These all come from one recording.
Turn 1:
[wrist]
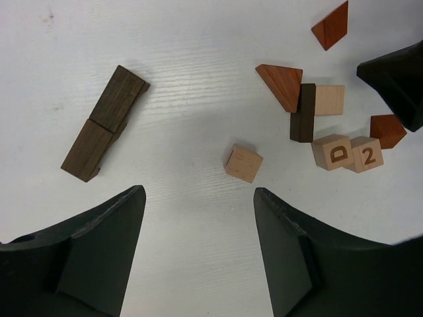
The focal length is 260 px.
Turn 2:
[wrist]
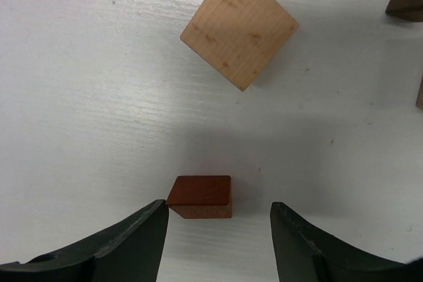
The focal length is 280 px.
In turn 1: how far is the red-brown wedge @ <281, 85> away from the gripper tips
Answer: 15.6 cm
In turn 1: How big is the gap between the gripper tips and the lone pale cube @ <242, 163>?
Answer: 12.2 cm
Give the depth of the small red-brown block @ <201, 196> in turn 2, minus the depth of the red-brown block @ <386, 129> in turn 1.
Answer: -14.3 cm
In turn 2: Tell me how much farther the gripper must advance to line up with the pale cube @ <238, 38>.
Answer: 1.5 cm
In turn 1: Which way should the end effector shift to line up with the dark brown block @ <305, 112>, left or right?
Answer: right
